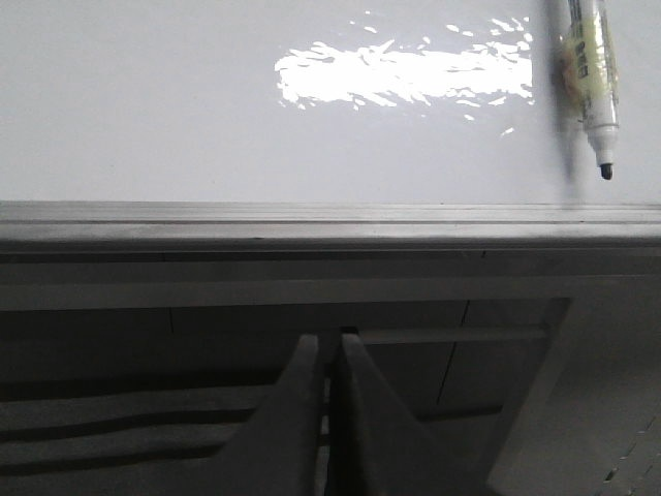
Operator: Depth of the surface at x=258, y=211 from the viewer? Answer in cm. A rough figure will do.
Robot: 24cm
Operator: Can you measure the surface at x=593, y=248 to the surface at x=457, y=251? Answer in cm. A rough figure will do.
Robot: 7cm
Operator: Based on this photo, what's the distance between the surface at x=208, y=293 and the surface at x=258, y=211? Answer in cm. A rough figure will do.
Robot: 6cm
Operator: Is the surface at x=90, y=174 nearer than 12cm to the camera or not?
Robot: No
